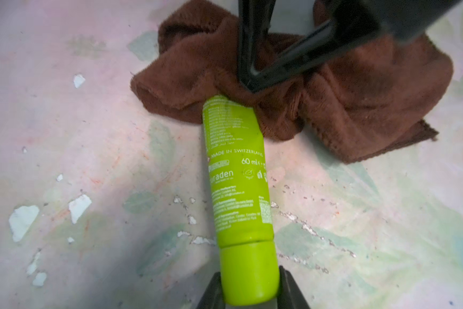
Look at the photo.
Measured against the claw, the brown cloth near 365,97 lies right.
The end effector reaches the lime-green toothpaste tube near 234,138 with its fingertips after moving one centimetre to the left, six centimetres up and three centimetres forward.
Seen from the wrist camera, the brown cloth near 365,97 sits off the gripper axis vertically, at seven centimetres up.
